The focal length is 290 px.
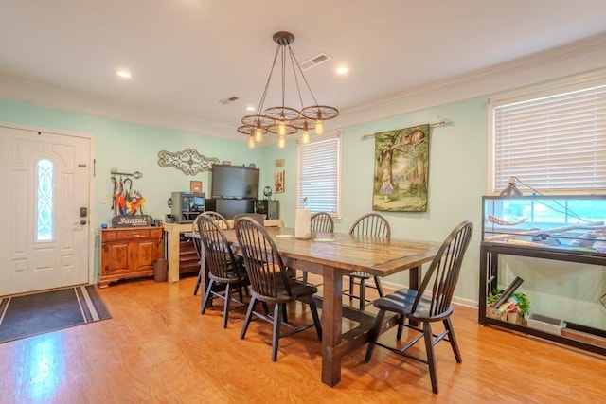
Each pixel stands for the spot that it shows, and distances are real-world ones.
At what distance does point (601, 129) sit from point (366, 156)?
2.33m

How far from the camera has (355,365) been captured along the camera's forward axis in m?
2.01

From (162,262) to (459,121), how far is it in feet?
13.7

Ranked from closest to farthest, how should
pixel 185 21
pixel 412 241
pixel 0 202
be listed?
pixel 185 21 < pixel 412 241 < pixel 0 202

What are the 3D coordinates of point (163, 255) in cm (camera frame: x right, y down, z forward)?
(-204, 79, 425)

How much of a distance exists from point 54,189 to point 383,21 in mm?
4229

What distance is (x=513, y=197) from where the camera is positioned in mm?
2535

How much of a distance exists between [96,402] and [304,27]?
9.31 feet

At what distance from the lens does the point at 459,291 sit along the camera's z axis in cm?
328

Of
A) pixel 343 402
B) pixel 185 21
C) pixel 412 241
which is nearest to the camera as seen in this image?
pixel 343 402

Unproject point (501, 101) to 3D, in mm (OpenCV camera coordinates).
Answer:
(2021, -1022, 2969)

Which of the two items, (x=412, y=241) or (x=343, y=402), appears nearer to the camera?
(x=343, y=402)

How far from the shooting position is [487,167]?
305 cm

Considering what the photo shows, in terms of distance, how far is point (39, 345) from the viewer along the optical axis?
2252 millimetres

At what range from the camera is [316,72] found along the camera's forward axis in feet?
10.1

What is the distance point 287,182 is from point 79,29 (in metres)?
3.58

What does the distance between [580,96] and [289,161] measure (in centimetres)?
389

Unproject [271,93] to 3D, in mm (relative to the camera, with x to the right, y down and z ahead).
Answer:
(-401, -1376, 3684)

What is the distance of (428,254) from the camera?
1.98 m

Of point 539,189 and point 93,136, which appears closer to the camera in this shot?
point 539,189

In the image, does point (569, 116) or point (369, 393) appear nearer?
point (369, 393)

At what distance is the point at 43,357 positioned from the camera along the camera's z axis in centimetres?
210

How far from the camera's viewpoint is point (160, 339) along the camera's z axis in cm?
238
